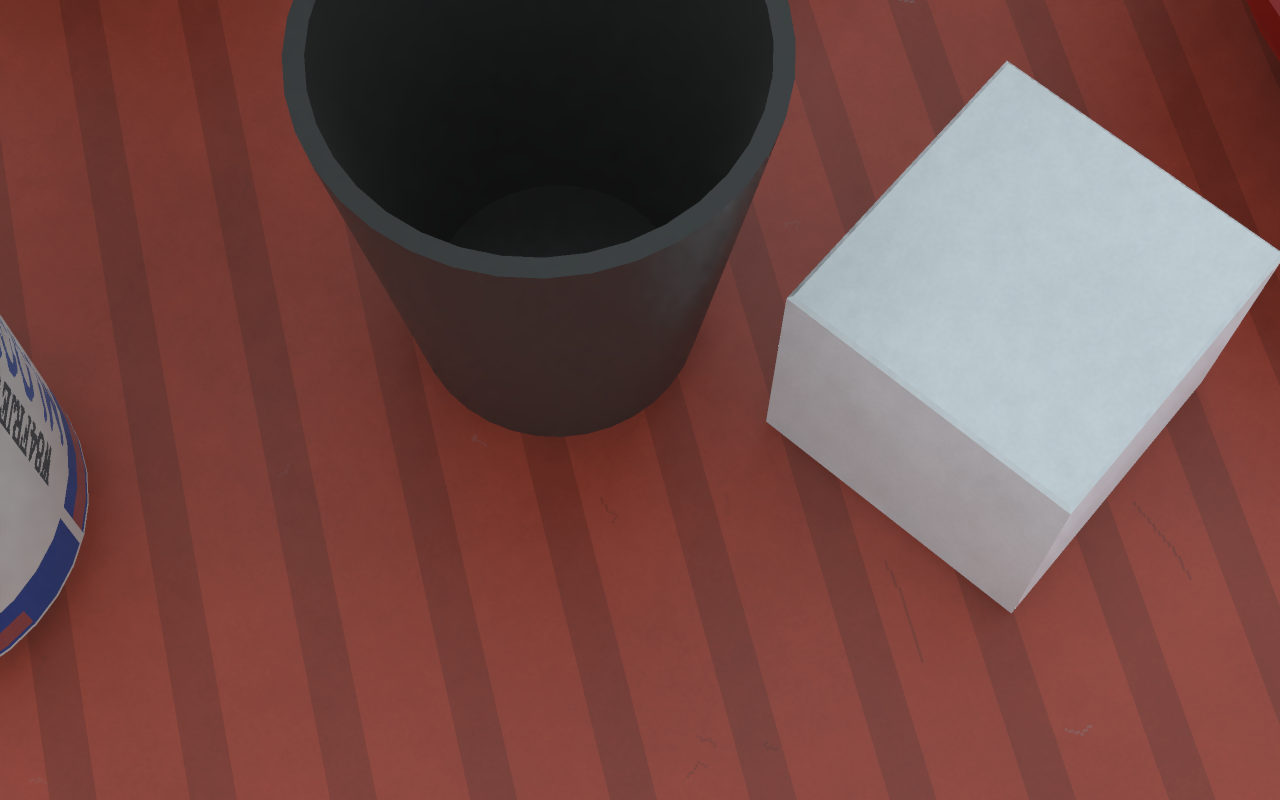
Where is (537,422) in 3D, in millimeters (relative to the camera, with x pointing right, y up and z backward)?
(-17, -4, -329)

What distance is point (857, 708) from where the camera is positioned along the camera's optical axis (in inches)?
12.57

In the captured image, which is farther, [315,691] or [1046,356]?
[315,691]

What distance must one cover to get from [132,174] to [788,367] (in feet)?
0.41

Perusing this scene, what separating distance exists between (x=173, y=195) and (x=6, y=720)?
0.10 metres

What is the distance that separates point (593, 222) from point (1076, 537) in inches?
3.82

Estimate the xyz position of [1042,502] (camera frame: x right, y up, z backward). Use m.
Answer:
(0.057, -0.014, -0.285)

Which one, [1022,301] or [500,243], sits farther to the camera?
[500,243]

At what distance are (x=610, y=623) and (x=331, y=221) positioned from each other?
0.288 feet

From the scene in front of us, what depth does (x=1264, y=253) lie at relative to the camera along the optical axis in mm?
297

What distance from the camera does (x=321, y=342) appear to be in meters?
0.34

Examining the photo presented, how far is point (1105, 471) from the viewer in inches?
11.17

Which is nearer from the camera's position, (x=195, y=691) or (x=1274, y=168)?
(x=195, y=691)

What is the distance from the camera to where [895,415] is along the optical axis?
29.8cm

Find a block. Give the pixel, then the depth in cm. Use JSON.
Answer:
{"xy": [1010, 331], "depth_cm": 29.1}

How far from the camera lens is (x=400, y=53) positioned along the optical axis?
0.30m

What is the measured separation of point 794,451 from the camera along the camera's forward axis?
13.24 inches

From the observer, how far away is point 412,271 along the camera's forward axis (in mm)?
270
